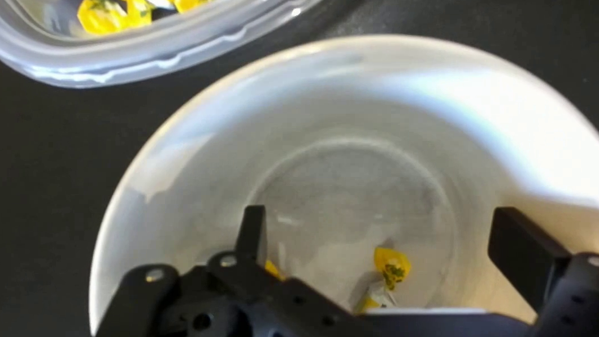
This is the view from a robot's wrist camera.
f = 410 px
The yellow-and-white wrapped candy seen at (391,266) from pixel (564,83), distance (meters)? 0.112
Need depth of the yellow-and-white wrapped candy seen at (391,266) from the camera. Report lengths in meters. 0.184
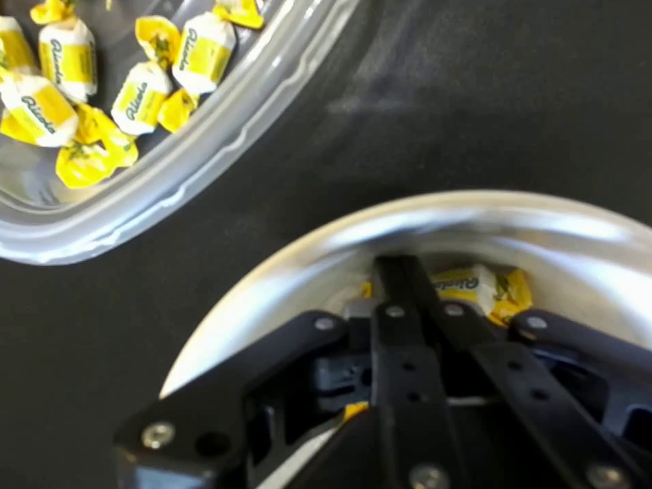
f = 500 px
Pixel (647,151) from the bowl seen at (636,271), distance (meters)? 0.061
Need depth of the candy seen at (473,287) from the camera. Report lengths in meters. 0.167
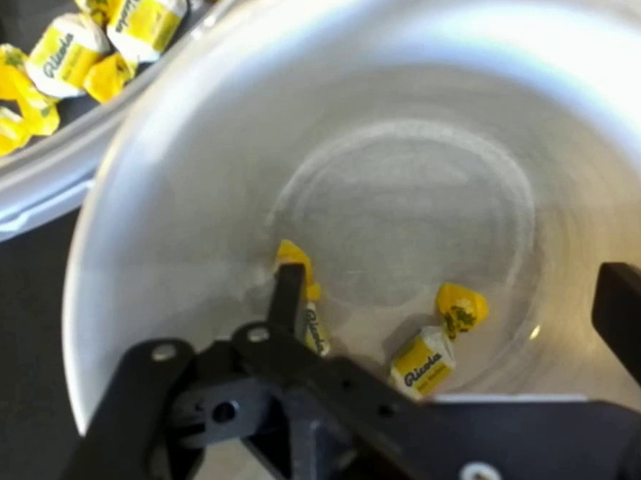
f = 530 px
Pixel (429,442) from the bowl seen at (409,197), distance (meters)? 0.110
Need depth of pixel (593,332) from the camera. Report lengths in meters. 0.163
